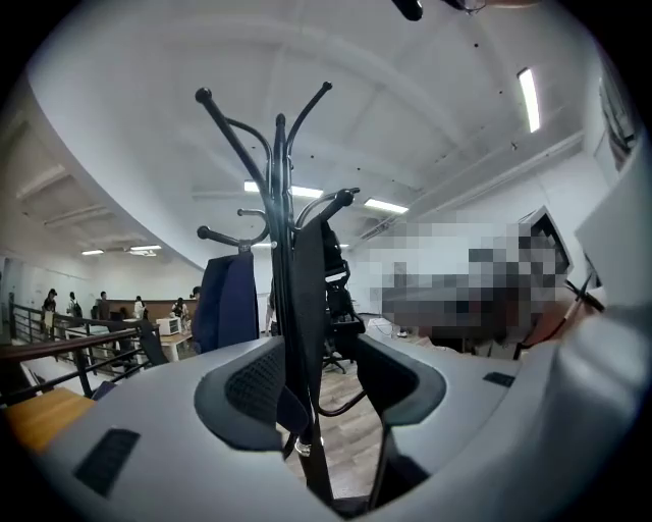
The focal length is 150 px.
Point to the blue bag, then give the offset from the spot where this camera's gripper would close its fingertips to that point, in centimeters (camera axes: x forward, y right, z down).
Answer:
[227,300], offset (6.6, -13.2, -0.4)

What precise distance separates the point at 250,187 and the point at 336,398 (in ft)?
9.459

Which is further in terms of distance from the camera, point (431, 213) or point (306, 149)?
point (431, 213)

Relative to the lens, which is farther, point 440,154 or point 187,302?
point 187,302

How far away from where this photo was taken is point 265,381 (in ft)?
0.253

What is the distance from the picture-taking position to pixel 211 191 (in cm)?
253.4

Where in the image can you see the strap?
(303, 306)

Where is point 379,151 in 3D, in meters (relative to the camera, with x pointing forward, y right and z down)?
(2.458, 1.040, -2.094)

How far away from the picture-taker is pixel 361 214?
4444 millimetres

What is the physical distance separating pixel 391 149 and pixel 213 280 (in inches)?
135.20

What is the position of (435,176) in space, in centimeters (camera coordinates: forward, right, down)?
(310.8, 281.2, -215.3)

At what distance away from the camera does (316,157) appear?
8.092ft

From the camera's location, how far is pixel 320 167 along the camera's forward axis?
8.863ft

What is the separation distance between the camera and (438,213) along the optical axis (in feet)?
11.153

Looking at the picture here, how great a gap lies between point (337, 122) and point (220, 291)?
2780 millimetres

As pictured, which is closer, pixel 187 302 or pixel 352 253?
pixel 187 302

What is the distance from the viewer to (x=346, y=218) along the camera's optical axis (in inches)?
179.74

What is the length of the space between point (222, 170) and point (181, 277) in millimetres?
3385

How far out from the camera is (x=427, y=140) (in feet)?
7.049
